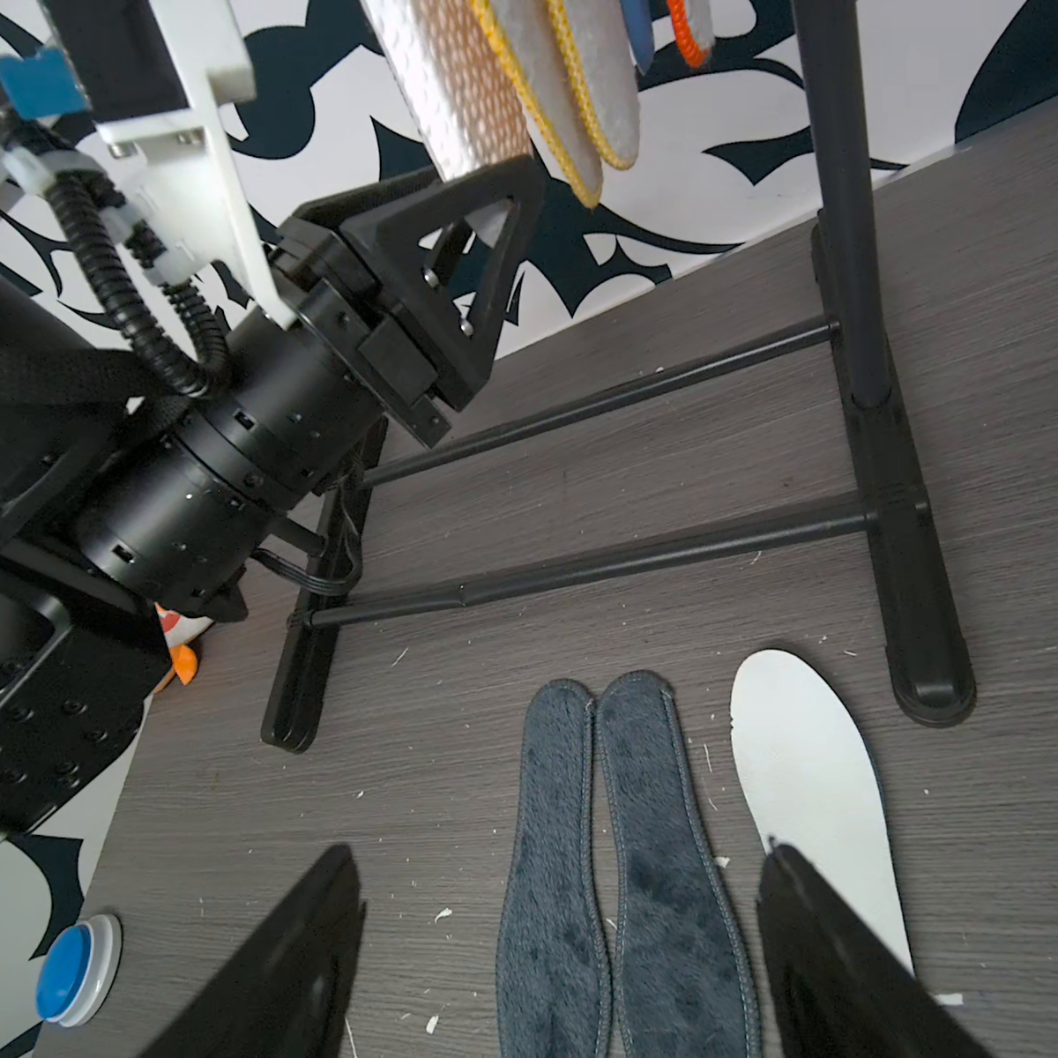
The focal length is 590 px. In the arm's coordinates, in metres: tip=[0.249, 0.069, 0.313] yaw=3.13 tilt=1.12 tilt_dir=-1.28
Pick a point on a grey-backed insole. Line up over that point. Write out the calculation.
Grey-backed insole: pixel (685, 979)
Where the gripper would land: (866, 921)
Error right in the image ≈ -0.102 m
Error up in the image ≈ -0.026 m
Image right, in the arm's axes = (cos(yaw), sin(yaw)) = (cos(3.13), sin(3.13)) = (-1.000, 0.012)
Image up, in the arm's axes = (-sin(yaw), cos(yaw)) = (-0.012, -1.000)
Move = error right × image right + error up × image up = -0.102 × (-1.000, 0.012) + (-0.026) × (-0.012, -1.000) = (0.102, 0.025) m
New position = tip + move = (0.249, 0.069) + (0.102, 0.025) = (0.351, 0.094) m
Length of the move = √(0.102² + 0.025²) = 0.105 m
Lined up before the move (within 0.02 m)? 0.105 ≥ 0.02, so no
